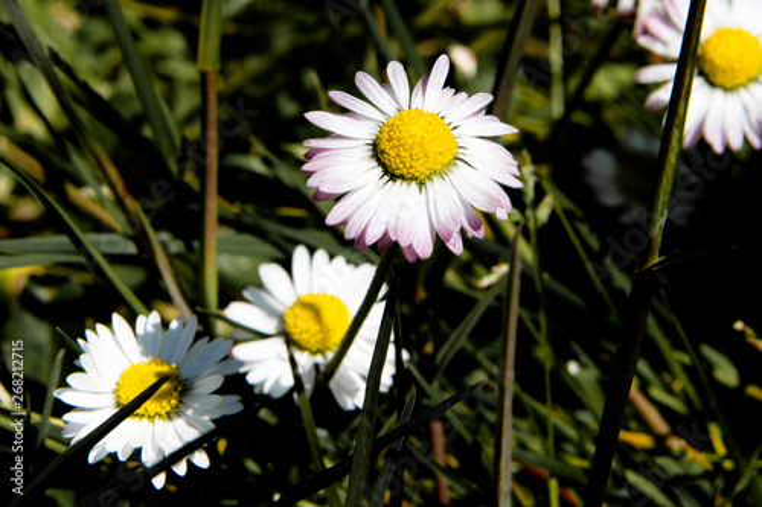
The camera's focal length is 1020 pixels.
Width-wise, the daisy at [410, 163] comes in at 22mm.
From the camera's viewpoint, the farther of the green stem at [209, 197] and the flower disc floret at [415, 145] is the green stem.
